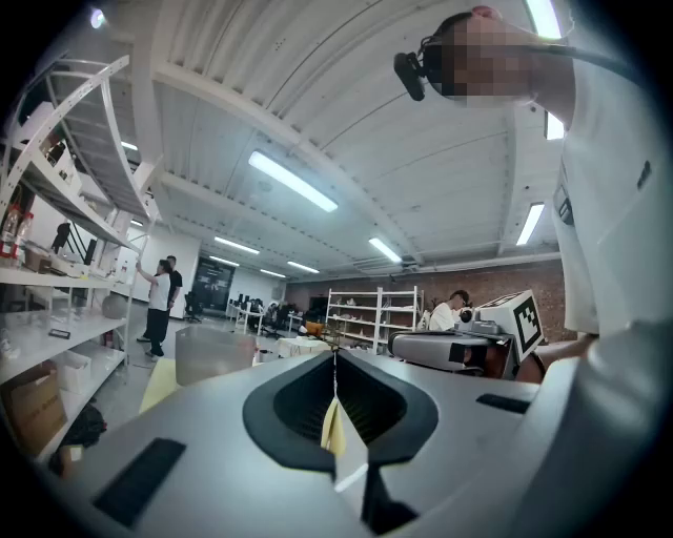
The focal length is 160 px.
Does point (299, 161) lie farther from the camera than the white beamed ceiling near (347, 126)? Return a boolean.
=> True
